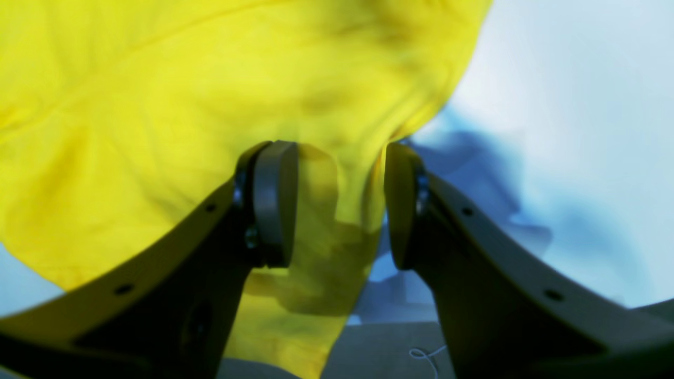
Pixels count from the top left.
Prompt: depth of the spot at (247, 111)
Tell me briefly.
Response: Approximately 14 cm.

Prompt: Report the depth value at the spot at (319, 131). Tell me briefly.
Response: Estimated at 14 cm.

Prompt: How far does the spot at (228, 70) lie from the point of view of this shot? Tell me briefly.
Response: Roughly 14 cm from the viewpoint.

